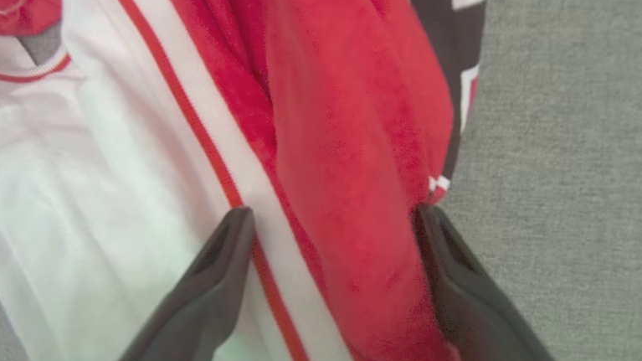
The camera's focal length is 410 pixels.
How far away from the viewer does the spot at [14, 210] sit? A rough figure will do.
Roughly 11 centimeters.
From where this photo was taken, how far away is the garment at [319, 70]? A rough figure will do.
Roughly 8 centimeters.
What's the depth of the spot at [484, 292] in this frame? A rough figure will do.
Roughly 8 centimeters.
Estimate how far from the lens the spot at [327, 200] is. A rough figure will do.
Roughly 9 centimeters.
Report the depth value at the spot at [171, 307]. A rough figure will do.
Roughly 7 centimeters.
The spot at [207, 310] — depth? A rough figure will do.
Roughly 7 centimeters.
